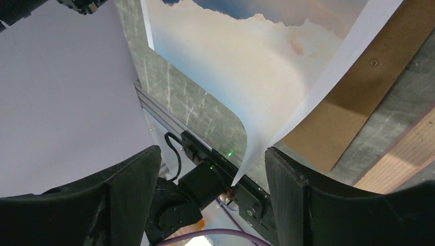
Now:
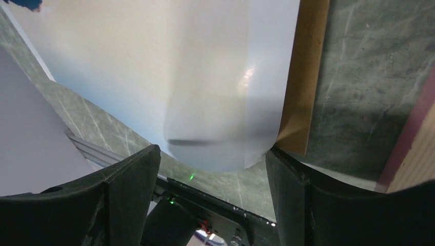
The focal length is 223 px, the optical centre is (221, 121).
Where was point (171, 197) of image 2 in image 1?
[211, 164]
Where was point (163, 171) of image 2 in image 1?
[211, 144]
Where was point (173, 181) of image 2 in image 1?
[216, 153]
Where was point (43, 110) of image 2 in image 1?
[124, 61]
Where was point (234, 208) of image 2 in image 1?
[259, 189]
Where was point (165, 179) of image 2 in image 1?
[211, 149]
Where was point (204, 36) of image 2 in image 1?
[295, 82]
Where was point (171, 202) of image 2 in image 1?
[211, 167]
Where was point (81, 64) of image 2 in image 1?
[184, 50]
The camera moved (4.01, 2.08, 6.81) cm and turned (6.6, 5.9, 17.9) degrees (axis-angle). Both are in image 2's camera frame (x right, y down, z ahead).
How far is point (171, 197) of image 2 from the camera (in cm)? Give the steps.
Match in image 1: (211, 164)
Lens distortion: small
With the camera's turn undone = (211, 164) rotated by (-6.6, -5.9, -17.9) degrees = (206, 196)
Shift in x = 206 - 171 = 35 px
Pixels from centre = 206 - 221 = -15 px
Depth = (focal length * move right - pixels from centre * move ahead) / shift = (223 * 4.01 - (-15) * 6.81) / 35 = (894.23 - (-102.15)) / 35 = 996.38 / 35 = 28.5 cm
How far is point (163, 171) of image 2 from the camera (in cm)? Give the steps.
Match in image 1: (211, 144)
Lens distortion: small
With the camera's turn undone = (211, 144) rotated by (-6.6, -5.9, -17.9) degrees = (200, 176)
Shift in x = 200 - 163 = 37 px
Pixels from centre = 200 - 221 = -21 px
Depth = (focal length * move right - pixels from centre * move ahead) / shift = (223 * 4.01 - (-21) * 6.81) / 37 = (894.23 - (-143.01)) / 37 = 1037.24 / 37 = 28.0 cm
